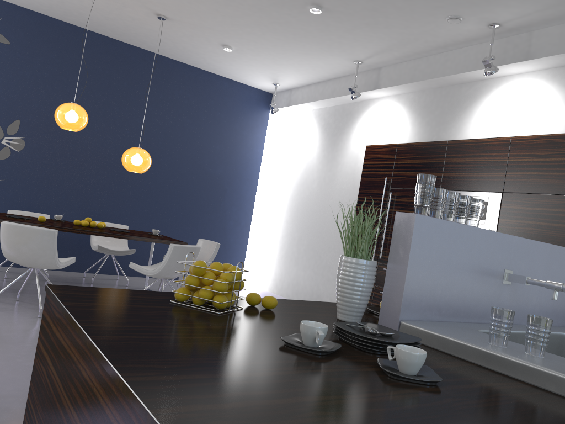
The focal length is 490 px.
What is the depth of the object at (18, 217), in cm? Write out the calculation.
Edges: (6, 214), (33, 217)
Actual span ≈ 30.1 cm
Span in pixels = √((33 − 6)² + (217 − 214)²) = 27 px
Distance = focal length × actual span ÷ span in pixels = 490 × 30.1 ÷ 27 = 546.3 cm
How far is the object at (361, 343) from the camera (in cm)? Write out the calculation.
Edges: (335, 334), (386, 350)
Actual span ≈ 16.6 cm
Span in pixels = √((386 − 335)² + (350 − 334)²) = 53 px
Distance = focal length × actual span ÷ span in pixels = 490 × 16.6 ÷ 53 = 153.5 cm
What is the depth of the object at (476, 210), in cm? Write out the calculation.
Edges: (479, 198), (471, 225)
Actual span ≈ 12.0 cm
Span in pixels = √((479 − 471)² + (225 − 198)²) = 28 px
Distance = focal length × actual span ÷ span in pixels = 490 × 12.0 ÷ 28 = 210.0 cm
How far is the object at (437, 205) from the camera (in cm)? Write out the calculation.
Edges: (441, 188), (435, 217)
Actual span ≈ 11.7 cm
Span in pixels = √((441 − 435)² + (217 − 188)²) = 30 px
Distance = focal length × actual span ÷ span in pixels = 490 × 11.7 ÷ 30 = 191.1 cm
